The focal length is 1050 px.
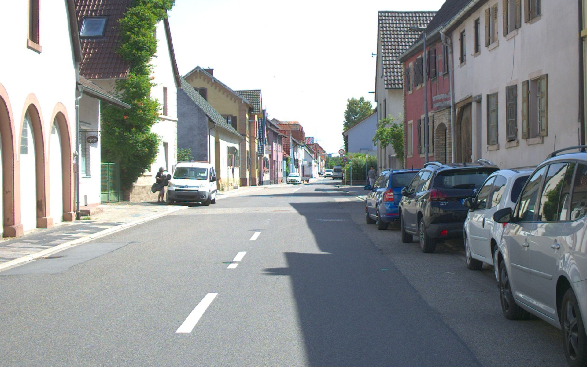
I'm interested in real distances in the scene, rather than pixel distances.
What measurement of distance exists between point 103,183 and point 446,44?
13.7 metres

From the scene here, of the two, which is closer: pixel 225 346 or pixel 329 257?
pixel 225 346

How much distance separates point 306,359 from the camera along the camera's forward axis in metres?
8.27

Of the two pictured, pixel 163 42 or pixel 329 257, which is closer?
pixel 329 257

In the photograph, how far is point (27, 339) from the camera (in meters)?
9.26

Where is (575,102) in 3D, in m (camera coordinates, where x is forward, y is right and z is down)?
(21.86, 5.93, -1.60)

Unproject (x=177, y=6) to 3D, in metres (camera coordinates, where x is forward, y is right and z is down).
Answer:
(47.83, -5.22, -7.85)

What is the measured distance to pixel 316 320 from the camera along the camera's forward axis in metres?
10.4

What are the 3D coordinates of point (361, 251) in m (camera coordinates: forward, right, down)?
(18.92, 1.26, 1.28)

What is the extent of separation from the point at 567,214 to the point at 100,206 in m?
28.4

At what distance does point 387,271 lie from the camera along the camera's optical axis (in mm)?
15144

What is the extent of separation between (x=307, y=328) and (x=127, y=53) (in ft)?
120

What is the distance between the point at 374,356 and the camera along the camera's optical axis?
27.7 feet

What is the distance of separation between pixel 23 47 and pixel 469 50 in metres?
16.0

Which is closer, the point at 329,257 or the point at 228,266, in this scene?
the point at 228,266

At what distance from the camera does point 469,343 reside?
909cm

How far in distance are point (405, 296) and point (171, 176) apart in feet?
109

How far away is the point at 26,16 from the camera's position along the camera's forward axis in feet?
75.0

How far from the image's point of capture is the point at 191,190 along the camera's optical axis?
1665 inches

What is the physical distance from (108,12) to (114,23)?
68 cm

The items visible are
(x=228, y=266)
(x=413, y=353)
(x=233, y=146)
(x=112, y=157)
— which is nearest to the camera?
(x=413, y=353)

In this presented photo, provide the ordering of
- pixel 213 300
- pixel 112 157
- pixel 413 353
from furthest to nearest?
pixel 112 157
pixel 213 300
pixel 413 353

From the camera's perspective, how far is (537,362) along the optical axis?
825 centimetres
